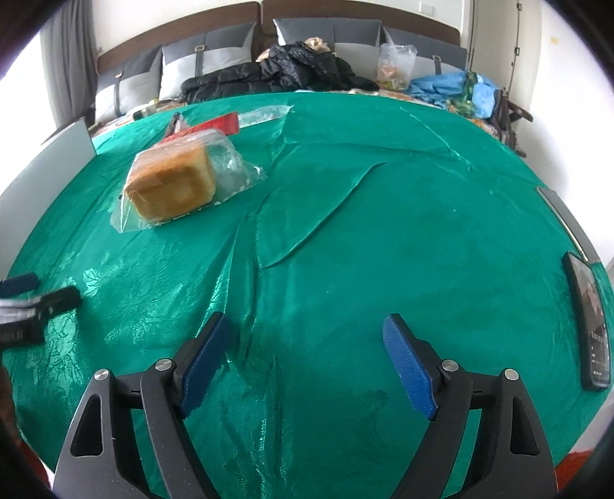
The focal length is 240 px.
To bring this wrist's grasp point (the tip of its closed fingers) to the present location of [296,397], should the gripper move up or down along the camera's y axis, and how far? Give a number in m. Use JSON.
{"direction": "down", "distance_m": 0.030}

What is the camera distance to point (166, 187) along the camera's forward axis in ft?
0.49

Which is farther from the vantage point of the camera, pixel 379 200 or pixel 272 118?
pixel 272 118

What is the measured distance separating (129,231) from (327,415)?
0.21 meters

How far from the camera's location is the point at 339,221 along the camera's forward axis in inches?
6.74

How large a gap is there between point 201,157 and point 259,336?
0.14m

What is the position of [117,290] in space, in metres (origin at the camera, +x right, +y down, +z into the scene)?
(-0.135, 0.026, 0.131)

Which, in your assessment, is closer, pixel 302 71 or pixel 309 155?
pixel 309 155

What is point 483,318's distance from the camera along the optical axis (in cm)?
11.5

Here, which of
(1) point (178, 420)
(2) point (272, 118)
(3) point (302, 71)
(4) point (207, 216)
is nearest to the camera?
(1) point (178, 420)

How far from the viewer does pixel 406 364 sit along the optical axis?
8.1cm

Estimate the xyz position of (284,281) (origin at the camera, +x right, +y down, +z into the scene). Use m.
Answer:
(-0.012, 0.016, 0.138)

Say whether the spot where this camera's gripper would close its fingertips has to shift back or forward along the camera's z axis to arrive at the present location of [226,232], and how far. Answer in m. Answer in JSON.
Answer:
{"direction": "forward", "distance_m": 0.036}

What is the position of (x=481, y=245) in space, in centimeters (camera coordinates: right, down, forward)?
(14.6, -0.7, 15.5)

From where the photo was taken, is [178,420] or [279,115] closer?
[178,420]

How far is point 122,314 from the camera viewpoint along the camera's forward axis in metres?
0.12

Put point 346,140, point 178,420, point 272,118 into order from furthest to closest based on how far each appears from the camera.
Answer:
point 272,118
point 346,140
point 178,420

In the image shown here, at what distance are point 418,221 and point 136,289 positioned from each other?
0.22 metres

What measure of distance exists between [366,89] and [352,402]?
1.13 metres

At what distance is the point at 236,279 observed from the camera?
5.49 inches

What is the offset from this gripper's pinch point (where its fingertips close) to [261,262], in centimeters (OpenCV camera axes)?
(-2.8, -3.1, 1.8)

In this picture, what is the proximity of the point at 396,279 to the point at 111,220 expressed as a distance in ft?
0.87

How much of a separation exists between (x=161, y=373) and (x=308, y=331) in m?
0.08

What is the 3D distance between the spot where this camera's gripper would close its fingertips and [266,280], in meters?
0.03

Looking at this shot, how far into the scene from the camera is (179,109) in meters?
0.46

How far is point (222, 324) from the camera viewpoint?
0.341 ft

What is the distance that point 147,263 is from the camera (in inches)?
5.81
